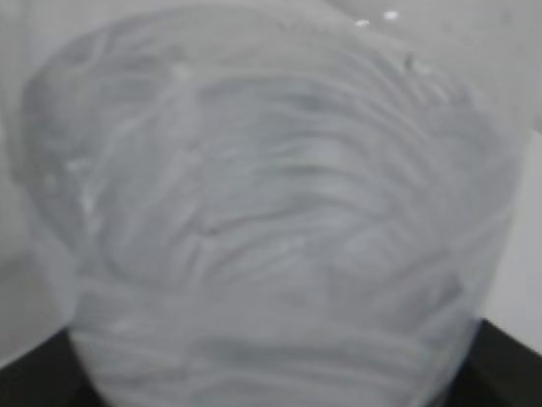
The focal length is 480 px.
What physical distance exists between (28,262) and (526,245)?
30.6 centimetres

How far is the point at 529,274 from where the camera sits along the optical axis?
12.11 inches

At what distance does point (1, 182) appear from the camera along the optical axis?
290 millimetres

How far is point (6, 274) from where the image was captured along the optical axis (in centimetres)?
24.8

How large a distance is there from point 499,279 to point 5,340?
10.72 inches

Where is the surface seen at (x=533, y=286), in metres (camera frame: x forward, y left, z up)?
(0.301, -0.163, -0.051)

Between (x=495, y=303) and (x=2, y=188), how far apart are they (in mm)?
297

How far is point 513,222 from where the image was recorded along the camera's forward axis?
340 millimetres

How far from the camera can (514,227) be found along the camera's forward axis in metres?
0.34

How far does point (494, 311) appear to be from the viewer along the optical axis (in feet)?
0.93

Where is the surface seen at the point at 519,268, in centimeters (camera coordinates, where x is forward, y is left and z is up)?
(31.0, -15.9, -4.1)

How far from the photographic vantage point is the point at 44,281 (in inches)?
9.78

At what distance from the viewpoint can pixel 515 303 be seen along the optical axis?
0.29 m

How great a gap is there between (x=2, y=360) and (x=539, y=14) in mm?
440
